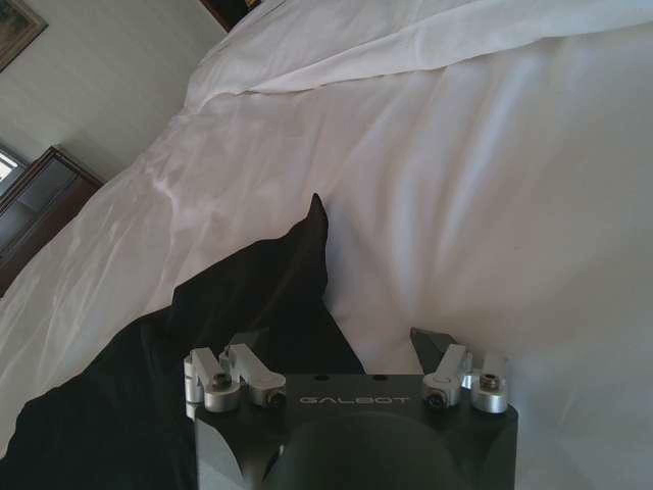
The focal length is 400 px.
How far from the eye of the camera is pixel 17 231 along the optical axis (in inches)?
97.91

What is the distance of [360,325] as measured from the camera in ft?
0.69

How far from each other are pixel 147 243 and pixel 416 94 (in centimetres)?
41.7

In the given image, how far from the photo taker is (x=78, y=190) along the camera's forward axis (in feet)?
8.50

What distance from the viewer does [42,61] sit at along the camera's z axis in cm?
271.6

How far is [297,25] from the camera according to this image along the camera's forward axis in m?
0.55

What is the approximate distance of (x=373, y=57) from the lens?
352 mm

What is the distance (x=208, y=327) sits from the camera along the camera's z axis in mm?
289

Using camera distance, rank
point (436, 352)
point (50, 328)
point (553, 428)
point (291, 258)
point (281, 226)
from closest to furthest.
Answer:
point (553, 428) → point (436, 352) → point (291, 258) → point (281, 226) → point (50, 328)

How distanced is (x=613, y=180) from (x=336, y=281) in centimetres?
14.6

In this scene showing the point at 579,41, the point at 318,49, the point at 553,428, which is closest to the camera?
the point at 553,428

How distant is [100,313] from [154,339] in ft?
0.70

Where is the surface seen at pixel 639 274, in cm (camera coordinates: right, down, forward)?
(10.5, 0.9, 13.2)

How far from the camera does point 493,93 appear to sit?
23.7 centimetres

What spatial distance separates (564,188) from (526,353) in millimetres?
76

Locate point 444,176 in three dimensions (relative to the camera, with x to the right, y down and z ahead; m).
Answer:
(0.070, -0.041, 0.229)

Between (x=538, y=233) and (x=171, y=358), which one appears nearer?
(x=538, y=233)

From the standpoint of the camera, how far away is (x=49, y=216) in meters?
2.55

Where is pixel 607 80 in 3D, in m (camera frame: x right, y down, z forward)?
(0.133, -0.079, 0.186)

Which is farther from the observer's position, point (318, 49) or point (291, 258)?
point (318, 49)

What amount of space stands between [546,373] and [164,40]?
355.1cm

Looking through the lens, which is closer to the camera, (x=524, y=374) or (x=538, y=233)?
(x=524, y=374)

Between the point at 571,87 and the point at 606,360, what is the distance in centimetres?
14.2
